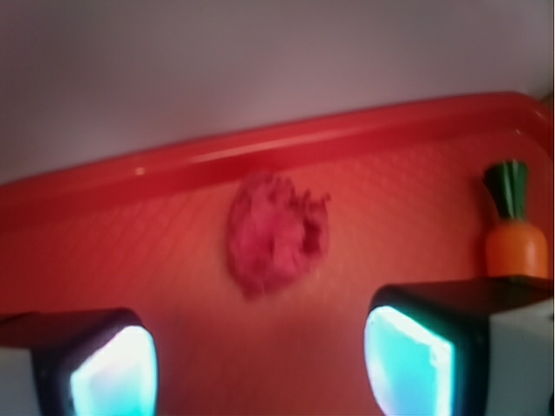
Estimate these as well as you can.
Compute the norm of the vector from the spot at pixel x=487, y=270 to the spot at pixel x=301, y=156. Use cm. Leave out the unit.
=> 11.5
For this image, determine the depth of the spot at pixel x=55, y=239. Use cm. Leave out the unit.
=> 13.9
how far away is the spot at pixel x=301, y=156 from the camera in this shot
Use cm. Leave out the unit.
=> 15.7
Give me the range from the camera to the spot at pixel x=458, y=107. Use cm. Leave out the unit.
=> 15.9
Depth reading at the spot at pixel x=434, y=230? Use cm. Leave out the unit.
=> 15.2
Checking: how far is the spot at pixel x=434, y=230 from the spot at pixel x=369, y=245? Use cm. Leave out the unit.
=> 3.8
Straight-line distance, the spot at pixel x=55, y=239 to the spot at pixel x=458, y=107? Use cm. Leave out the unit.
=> 23.2
